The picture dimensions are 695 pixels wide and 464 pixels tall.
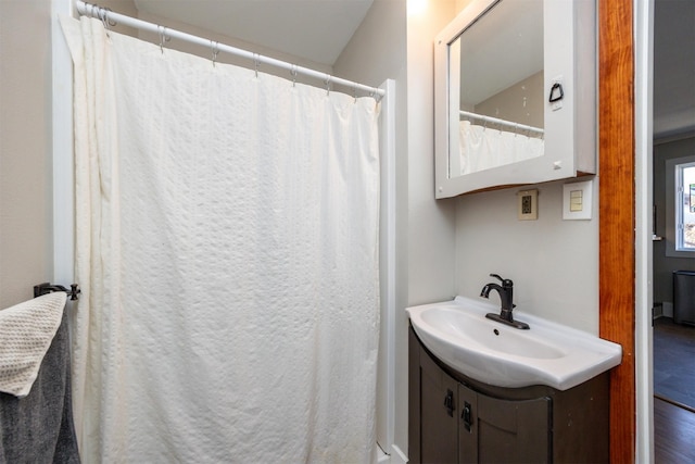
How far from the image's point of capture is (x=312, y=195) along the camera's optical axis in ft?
3.92

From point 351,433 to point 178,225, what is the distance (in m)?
1.18

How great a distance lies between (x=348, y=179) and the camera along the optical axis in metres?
1.27

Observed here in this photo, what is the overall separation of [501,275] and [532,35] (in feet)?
2.95

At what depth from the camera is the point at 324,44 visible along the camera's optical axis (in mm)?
1840

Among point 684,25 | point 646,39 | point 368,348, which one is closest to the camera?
point 646,39

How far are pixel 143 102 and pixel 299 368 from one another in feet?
3.85

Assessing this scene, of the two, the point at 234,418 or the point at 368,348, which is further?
the point at 368,348

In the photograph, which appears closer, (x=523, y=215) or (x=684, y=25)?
(x=523, y=215)

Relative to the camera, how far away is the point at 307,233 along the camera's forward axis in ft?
3.88

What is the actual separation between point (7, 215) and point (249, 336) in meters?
0.76

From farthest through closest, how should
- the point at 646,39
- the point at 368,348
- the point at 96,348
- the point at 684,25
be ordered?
the point at 684,25, the point at 368,348, the point at 96,348, the point at 646,39

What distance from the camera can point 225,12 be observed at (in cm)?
157

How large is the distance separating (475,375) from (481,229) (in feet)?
2.13

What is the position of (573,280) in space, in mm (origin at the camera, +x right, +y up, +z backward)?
(758, -164, -891)

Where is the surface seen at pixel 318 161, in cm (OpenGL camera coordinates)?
(-13, 32, -121)

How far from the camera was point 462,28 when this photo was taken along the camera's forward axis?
1143 mm

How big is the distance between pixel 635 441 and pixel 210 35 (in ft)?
8.92

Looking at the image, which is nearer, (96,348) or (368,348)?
(96,348)

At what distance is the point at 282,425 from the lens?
1.10m

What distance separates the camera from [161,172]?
948 millimetres

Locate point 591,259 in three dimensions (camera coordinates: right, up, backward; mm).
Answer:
(774, -86, -845)

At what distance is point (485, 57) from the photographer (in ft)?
3.78
